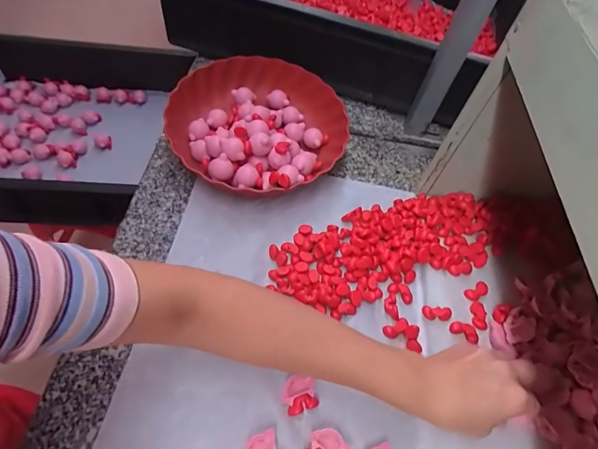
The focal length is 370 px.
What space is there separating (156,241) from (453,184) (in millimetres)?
389

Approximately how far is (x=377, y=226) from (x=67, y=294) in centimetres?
34.4

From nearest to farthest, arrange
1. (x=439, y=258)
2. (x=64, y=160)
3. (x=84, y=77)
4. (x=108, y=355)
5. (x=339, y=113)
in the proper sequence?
(x=108, y=355), (x=439, y=258), (x=339, y=113), (x=64, y=160), (x=84, y=77)

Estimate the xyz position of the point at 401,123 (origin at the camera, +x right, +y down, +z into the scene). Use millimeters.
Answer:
(167, -166, 603)

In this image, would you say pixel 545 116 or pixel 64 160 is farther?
pixel 64 160

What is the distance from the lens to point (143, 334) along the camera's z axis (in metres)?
0.278

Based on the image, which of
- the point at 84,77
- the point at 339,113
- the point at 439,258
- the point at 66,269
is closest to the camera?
the point at 66,269

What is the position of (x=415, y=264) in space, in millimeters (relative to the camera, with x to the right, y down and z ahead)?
(144, 50, 456)

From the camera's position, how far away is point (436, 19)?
752mm

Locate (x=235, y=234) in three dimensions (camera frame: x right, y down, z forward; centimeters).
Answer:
(-7.8, 1.2, 45.2)

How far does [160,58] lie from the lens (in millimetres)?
875

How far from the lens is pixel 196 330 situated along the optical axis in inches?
11.48

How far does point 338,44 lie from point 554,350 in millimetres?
471

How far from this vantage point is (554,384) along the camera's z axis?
1.218 ft

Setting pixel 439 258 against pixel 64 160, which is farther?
pixel 64 160

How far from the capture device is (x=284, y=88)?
573 mm

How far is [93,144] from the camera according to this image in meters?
0.799

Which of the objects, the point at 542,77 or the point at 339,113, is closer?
the point at 542,77

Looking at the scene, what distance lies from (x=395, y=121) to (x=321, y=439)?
474 mm

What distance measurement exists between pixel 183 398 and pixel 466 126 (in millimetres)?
409

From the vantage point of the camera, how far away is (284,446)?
0.344 metres

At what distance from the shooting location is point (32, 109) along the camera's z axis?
33.05 inches

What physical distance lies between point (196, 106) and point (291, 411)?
40.9 centimetres
